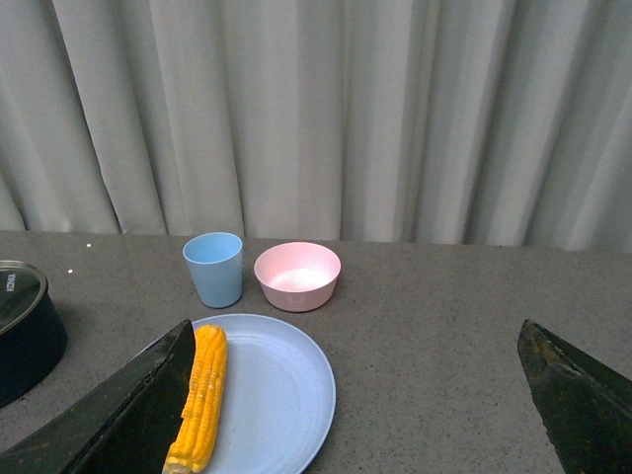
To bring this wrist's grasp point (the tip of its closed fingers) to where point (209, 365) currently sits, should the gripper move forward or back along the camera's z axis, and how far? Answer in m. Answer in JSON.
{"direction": "forward", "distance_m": 0.295}

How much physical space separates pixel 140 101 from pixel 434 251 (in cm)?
53.2

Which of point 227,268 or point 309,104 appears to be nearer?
point 227,268

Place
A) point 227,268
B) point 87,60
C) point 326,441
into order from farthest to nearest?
point 87,60 > point 227,268 > point 326,441

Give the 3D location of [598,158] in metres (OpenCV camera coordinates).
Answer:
(0.423, -0.125, 0.584)

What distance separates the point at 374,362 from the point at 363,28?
44.9 cm

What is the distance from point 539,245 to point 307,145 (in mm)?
453

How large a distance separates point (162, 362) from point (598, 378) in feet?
0.285

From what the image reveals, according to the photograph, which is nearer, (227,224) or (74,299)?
(74,299)

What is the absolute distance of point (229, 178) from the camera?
650 mm

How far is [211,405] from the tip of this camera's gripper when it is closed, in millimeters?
308

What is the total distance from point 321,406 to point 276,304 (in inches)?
6.92

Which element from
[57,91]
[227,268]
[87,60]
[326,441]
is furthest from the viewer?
[57,91]

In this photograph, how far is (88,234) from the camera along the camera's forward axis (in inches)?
28.30

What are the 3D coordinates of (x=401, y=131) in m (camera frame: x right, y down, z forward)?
(0.130, -0.168, 0.600)

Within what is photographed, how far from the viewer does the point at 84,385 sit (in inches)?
16.98

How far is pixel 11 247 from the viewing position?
686mm

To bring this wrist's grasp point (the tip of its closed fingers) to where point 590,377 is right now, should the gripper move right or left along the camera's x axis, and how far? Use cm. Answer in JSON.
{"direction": "right", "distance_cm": 4.6}

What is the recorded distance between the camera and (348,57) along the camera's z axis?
0.572 m

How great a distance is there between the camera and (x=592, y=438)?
0.251 ft

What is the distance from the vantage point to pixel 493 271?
0.611 meters

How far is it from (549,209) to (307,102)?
1.485 ft

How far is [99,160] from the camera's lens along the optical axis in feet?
2.085

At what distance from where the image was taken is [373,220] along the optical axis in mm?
688

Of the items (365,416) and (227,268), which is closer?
(365,416)

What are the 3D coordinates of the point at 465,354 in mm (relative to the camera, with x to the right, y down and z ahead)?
(176, 133, 462)

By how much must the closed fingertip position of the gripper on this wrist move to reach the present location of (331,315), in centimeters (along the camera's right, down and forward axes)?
(1.2, 7.6, 42.4)
